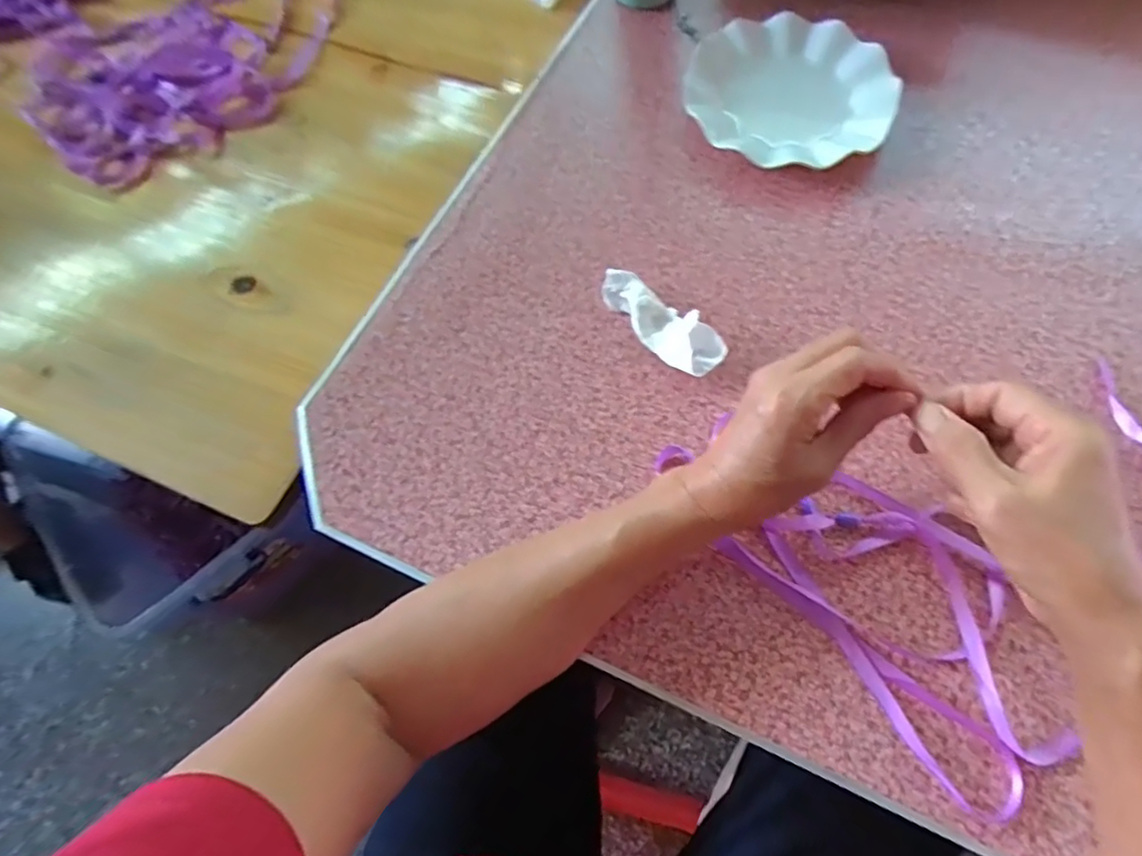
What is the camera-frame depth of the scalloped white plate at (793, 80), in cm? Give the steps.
Opposite edges: (683, 90), (902, 90)
Physical span across the line of sight ≈ 20.1 cm
Span in the image = 902 - 683 = 219 px
Focal length ≈ 590 px
Distance = focal length · physical span / span in the image = 590 · 20.1 / 219 = 54.2 cm
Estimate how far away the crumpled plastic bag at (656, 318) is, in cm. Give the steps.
Opposite edges: (605, 271), (715, 367)
Physical span across the line of sight ≈ 11.1 cm
Span in the image = √((715 - 605)² + (367 - 271)²) = 146 px
Distance = focal length · physical span / span in the image = 590 · 11.1 / 146 = 44.9 cm
